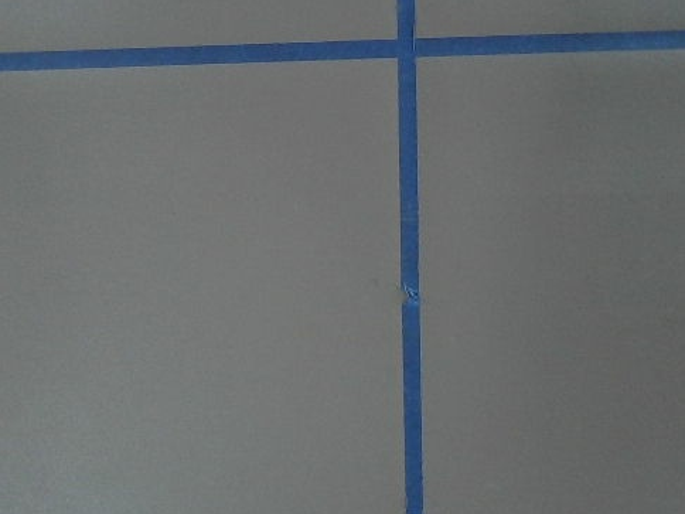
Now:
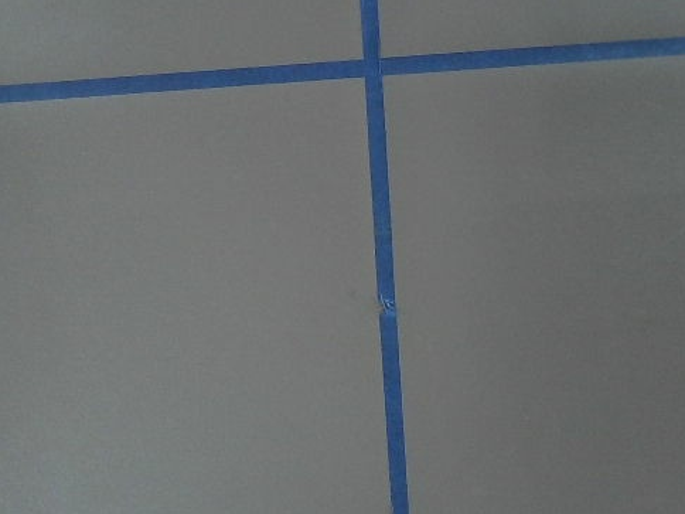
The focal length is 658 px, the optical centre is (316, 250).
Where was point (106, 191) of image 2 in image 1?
[126, 166]
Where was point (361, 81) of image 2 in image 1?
[394, 62]
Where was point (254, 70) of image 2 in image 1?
[283, 46]
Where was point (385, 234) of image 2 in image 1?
[411, 221]
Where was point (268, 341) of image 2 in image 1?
[286, 326]
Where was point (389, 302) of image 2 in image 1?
[413, 291]
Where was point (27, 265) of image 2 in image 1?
[43, 239]
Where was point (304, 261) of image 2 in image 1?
[327, 245]
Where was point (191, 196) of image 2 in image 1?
[214, 174]
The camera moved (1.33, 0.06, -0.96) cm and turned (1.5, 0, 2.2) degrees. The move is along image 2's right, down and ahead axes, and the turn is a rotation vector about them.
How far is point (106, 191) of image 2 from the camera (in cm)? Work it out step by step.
In image 1: (126, 166)
Lens distortion: small
With the camera's turn undone = (126, 166) rotated by (-1.5, 0, -2.2) degrees = (124, 191)
Disparity in x = 124 - 106 = 18 px
Pixels from centre = 124 - 316 = -192 px
Depth = (focal length * move right - pixels from centre * move ahead) / disparity = (658 * 1.33 - (-192) * (-0.96)) / 18 = (875.14 - 184.32) / 18 = 690.82 / 18 = 38.4 cm
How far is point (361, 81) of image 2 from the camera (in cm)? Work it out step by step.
In image 1: (394, 62)
Lens distortion: small
With the camera's turn undone = (394, 62) rotated by (-1.5, 0, -2.2) degrees = (387, 78)
Disparity in x = 387 - 361 = 26 px
Pixels from centre = 387 - 316 = 71 px
Depth = (focal length * move right - pixels from centre * move ahead) / disparity = (658 * 1.33 - 71 * (-0.96)) / 26 = (875.14 - (-68.16)) / 26 = 943.3 / 26 = 36.3 cm
